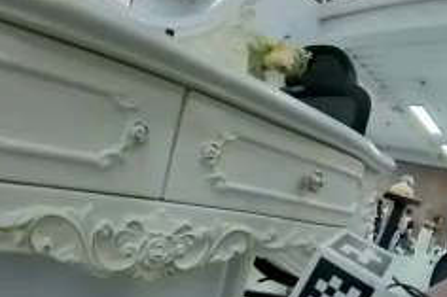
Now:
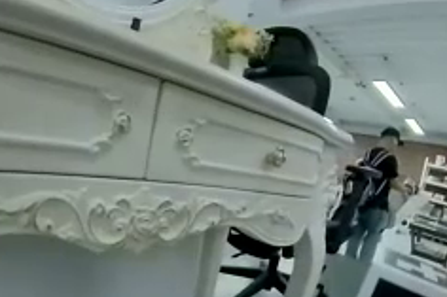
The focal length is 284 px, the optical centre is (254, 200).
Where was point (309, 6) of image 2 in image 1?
[347, 29]
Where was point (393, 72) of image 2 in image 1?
[430, 97]
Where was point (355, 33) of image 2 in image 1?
[392, 56]
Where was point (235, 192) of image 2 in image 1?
[264, 218]
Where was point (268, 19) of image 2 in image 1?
[305, 40]
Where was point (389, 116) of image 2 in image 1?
[426, 142]
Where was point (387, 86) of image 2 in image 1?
[424, 111]
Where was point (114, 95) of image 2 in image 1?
[130, 102]
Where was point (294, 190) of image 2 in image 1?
[330, 218]
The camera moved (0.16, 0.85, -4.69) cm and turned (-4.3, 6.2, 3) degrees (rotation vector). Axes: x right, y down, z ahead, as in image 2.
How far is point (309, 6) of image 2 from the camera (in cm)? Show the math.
In image 1: (347, 29)
Lens distortion: too large to triangulate
Estimated depth ≈ 275.6 cm
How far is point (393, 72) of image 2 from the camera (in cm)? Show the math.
In image 1: (430, 97)
Lens distortion: too large to triangulate
Estimated depth ≈ 404.2 cm
